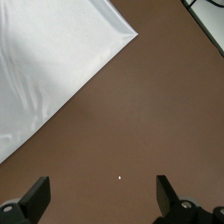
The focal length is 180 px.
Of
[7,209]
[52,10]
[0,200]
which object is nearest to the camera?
[7,209]

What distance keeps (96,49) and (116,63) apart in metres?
0.074

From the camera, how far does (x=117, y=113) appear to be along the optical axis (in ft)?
1.897

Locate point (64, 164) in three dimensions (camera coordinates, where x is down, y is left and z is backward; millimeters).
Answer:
(168, 153, -585)

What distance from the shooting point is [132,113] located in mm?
583

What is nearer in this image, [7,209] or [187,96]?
[7,209]

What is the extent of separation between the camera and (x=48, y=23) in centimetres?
52.0

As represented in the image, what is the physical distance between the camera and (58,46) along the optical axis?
53.1 cm

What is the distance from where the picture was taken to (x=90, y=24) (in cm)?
53.0

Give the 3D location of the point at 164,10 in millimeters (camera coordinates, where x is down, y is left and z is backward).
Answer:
(-312, -159, -546)

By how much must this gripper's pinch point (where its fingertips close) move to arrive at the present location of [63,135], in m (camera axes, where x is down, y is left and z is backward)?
(0.014, 0.144, -0.408)

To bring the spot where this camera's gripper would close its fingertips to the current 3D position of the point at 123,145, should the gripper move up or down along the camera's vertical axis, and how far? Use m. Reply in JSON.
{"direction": "down", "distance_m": 0.051}

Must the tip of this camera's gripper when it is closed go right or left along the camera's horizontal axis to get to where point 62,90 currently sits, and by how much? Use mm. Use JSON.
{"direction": "left", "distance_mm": 142}

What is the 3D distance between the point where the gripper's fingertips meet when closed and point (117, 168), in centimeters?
45.9

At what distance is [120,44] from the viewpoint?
0.545 metres

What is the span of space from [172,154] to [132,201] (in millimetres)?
217

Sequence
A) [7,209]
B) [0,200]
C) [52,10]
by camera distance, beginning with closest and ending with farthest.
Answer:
[7,209] → [52,10] → [0,200]

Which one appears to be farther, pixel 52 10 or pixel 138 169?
pixel 138 169

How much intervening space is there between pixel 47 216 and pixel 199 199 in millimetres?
539

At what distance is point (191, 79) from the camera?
1.918 feet

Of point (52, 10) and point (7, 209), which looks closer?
point (7, 209)

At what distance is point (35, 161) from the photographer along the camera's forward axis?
57.5 centimetres

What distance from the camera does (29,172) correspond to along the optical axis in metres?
0.578

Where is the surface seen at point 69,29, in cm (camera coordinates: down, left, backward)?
(-24.0, 12.3, -52.7)

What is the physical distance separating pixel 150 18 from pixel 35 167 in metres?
0.588

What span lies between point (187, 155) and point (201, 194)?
16.5cm

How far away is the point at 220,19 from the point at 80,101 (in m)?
0.517
